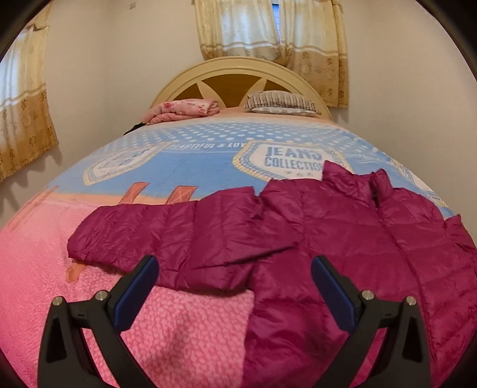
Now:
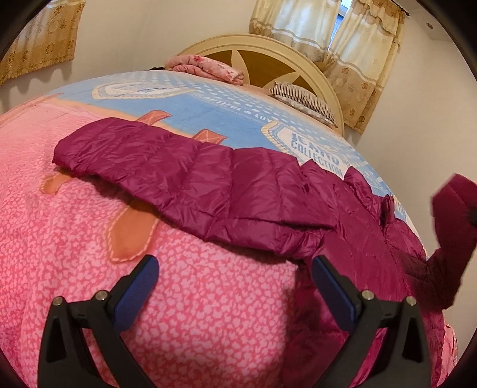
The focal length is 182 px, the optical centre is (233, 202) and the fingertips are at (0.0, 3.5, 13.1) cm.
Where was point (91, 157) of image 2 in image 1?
[93, 247]
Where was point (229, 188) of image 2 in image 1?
[190, 243]
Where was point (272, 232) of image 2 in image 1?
[220, 273]
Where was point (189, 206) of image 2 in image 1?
[162, 268]
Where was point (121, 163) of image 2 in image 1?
[112, 249]
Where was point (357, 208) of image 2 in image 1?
[334, 205]
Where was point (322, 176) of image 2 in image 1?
[284, 192]
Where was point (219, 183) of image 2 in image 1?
[183, 241]
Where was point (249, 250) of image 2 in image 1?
[209, 290]
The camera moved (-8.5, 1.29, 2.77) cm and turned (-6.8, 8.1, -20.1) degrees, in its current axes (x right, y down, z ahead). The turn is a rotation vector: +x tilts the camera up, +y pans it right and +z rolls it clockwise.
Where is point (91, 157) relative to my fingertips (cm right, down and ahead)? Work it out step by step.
Same point in image 1: (93, 247)
Lens distortion: too large to triangulate
Estimated depth ~ 13.9 cm
Right of the camera ~ -14.4 cm
Down from the camera ~ -4.6 cm
Offset = (right, down, depth) - fingertips = (-14.4, -4.6, 13.9) - (0.0, 3.5, 13.1) = (-14.4, -8.1, 0.8) cm
Would closing now pinch that exact spot? no
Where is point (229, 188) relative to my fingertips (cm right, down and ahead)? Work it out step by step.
Same point in image 1: (190, 243)
Lens distortion: small
Corrected for the turn = (190, 243) rotated by (6.8, -8.1, 20.1) degrees = (155, 200)
Shift in x = 155 - 229 = -74 px
Pixels from centre = 155 - 233 = -78 px
Depth = (focal length * move right - pixels from centre * move ahead) / shift = (182 * (-8.5) - (-78) * 2.77) / (-74) = (-1547 - (-216.06)) / (-74) = -1330.94 / (-74) = 18.0 cm
Right of the camera = (x - centre x) * depth / focal length = (229 - 233) * 18.0 / 182 = -0.4 cm
Down from the camera = (y - centre y) * depth / focal length = (188 - 202) * 18.0 / 182 = -1.4 cm
Offset = (right, down, depth) - fingertips = (-0.4, -1.4, 18.0) - (0.0, 3.5, 13.1) = (-0.4, -4.9, 4.9) cm
Would closing now pinch that exact spot? no
